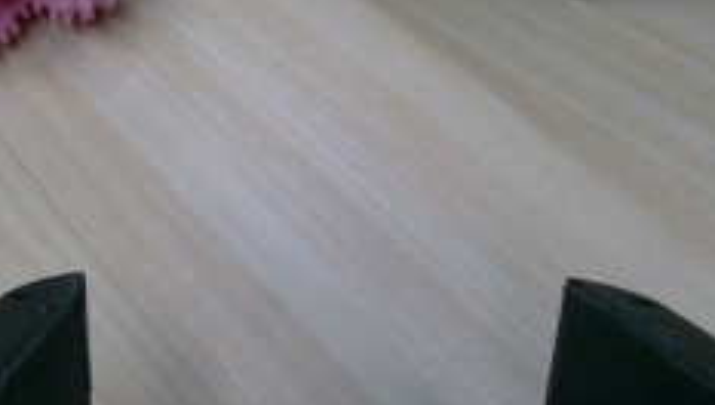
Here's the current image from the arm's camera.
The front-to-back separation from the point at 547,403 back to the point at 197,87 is 58mm.
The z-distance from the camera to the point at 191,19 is 180mm.
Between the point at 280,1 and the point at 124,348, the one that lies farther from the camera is the point at 280,1.
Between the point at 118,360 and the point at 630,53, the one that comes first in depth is the point at 118,360.
